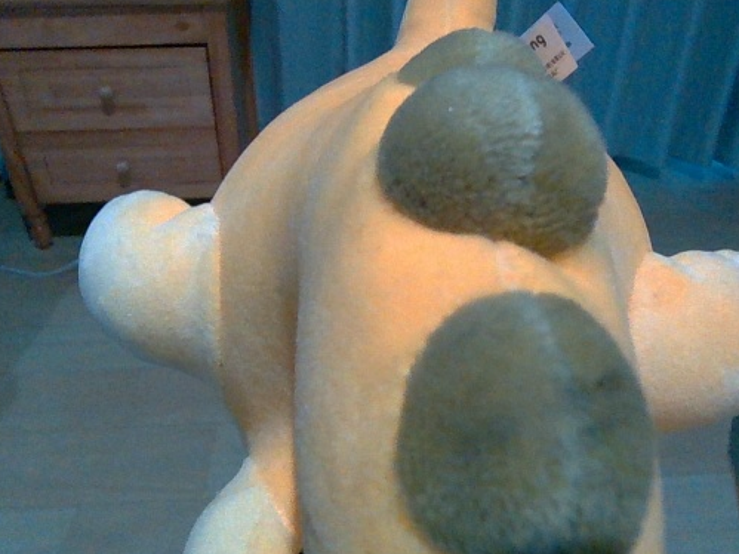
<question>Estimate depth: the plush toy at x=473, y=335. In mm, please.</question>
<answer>Around 55mm.</answer>
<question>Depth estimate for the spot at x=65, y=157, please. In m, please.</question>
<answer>Looks like 1.16m.</answer>
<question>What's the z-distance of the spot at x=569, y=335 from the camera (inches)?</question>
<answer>About 2in.</answer>
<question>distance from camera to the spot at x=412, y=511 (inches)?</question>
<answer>I'd say 2in.</answer>
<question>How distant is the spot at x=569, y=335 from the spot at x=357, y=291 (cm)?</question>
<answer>Around 2cm, point to point.</answer>
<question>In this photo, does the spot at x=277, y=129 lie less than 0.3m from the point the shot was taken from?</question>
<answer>Yes</answer>
